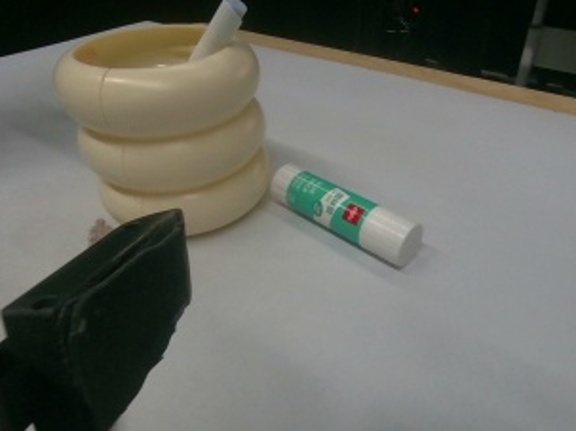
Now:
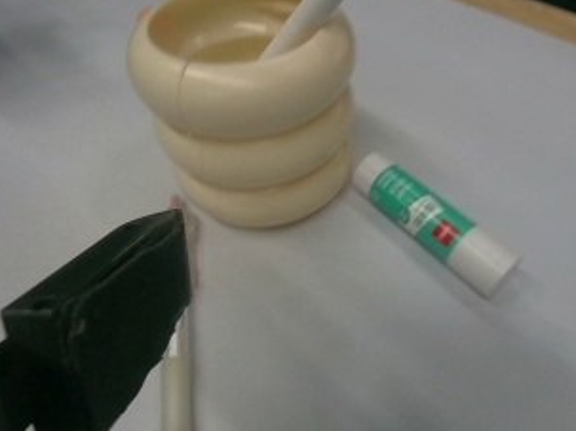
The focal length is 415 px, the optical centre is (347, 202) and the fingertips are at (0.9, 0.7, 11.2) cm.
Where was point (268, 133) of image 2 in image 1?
[185, 131]
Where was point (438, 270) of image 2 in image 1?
[354, 253]
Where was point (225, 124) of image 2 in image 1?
[143, 120]
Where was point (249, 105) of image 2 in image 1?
[165, 101]
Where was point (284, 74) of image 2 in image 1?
[196, 78]
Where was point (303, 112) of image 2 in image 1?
[214, 111]
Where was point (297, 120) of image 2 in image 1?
[210, 118]
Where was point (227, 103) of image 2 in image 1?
[144, 100]
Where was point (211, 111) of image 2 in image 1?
[130, 108]
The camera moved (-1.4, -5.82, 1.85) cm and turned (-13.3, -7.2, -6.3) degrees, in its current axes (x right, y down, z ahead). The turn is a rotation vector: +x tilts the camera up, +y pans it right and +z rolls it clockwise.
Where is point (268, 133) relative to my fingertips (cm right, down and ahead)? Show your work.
Same point in image 1: (185, 131)
Lens distortion: small
With the camera's turn undone = (185, 131) rotated by (13.3, 7.2, 6.3) degrees = (247, 15)
Disparity in y = 15 - 133 = -118 px
Pixels from centre = 15 - 202 = -187 px
Depth = (focal length · move down - pixels from centre · move ahead) / disparity = (415 · (-5.82) - (-187) · 1.85) / (-118) = (-2415.3 - (-345.95)) / (-118) = -2069.35 / (-118) = 17.5 cm
Right of the camera = (x - centre x) · depth / focal length = (268 - 347) · 17.5 / 415 = -3.3 cm
Down from the camera = (y - centre y) · depth / focal length = (133 - 202) · 17.5 / 415 = -2.9 cm
From the fingertips = (right, down, depth) - fingertips = (-3.3, -2.9, 17.5) - (0.9, 0.7, 11.2) = (-4.2, -3.6, 6.3) cm
Between the fingers? no
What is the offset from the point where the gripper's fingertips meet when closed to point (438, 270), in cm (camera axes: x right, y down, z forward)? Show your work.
Same point in image 1: (354, 253)
Lens distortion: small
With the camera's turn undone = (354, 253) rotated by (13.3, 7.2, 6.3) degrees = (406, 160)
Disparity in y = 160 - 270 = -110 px
Pixels from centre = 160 - 202 = -42 px
Depth = (focal length · move down - pixels from centre · move ahead) / disparity = (415 · (-5.82) - (-42) · 1.85) / (-110) = (-2415.3 - (-77.7)) / (-110) = -2337.6 / (-110) = 21.3 cm
Right of the camera = (x - centre x) · depth / focal length = (438 - 347) · 21.3 / 415 = 4.7 cm
Down from the camera = (y - centre y) · depth / focal length = (270 - 202) · 21.3 / 415 = 3.5 cm
From the fingertips = (right, down, depth) - fingertips = (4.7, 3.5, 21.3) - (0.9, 0.7, 11.2) = (3.8, 2.8, 10.1) cm
Between the fingers? no
